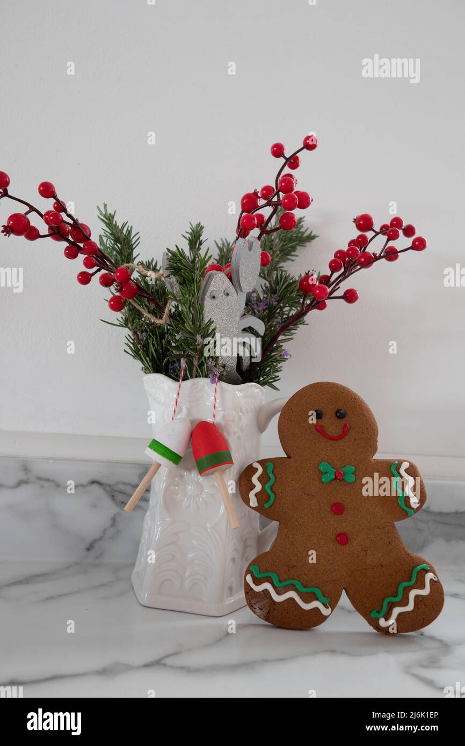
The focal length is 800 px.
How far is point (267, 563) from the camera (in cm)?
55.2
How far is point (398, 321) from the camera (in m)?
0.69
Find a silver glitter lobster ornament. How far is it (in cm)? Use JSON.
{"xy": [233, 308], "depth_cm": 56.6}
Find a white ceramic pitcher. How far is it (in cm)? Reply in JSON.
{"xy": [197, 508], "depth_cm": 57.1}
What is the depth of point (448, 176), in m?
0.69
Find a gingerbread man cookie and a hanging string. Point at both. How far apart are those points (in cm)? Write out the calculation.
Gingerbread man cookie: pixel (336, 521), depth ≈ 55.8 cm
Hanging string: pixel (179, 387), depth ≈ 57.2 cm
Offset across the image ≈ 14.5 cm
Depth offset = 57.2 - 55.8 = 1.4 cm
Distance = √(offset across the image² + depth offset²) = √(14.5² + 1.4²) = 14.6 cm
